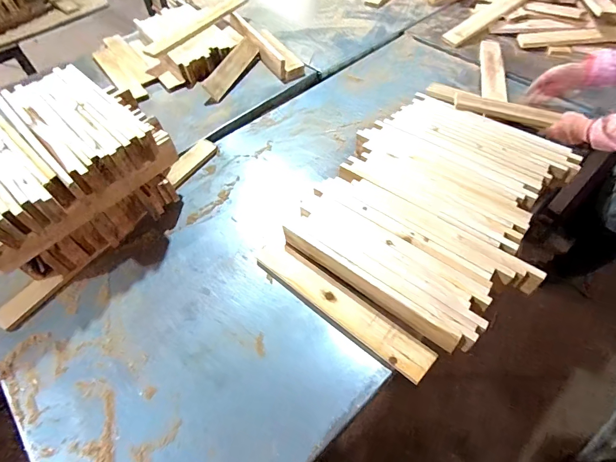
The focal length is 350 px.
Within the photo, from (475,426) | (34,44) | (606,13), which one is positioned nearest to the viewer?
(475,426)

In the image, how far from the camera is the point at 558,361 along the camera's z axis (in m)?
1.487

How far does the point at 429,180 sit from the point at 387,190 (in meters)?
0.122

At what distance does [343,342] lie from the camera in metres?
0.798

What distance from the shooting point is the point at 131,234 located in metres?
0.982

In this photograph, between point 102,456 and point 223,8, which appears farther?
point 223,8

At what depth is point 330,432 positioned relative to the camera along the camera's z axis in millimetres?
693

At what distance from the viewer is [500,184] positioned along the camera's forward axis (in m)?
0.952

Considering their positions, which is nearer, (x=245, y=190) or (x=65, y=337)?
(x=65, y=337)

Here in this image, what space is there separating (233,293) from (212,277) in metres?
0.074

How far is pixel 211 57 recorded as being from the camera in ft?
4.651

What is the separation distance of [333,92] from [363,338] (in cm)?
100.6

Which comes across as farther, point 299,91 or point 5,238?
point 299,91

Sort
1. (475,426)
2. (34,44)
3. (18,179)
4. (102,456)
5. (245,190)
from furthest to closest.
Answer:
(34,44), (475,426), (245,190), (18,179), (102,456)

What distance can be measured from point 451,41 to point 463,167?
0.877 metres

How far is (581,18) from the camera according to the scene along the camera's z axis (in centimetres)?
143.8

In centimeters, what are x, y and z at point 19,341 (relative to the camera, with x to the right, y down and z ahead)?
(-68.6, 26.3, 82.7)

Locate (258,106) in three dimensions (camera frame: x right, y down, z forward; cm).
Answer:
(-18.8, -47.3, 132.2)

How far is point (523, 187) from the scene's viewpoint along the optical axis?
950mm

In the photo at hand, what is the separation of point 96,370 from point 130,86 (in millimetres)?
1081

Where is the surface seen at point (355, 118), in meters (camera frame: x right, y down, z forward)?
(0.175, -0.412, 1.276)

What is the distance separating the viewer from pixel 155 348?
2.643ft

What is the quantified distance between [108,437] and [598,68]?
168.3 cm
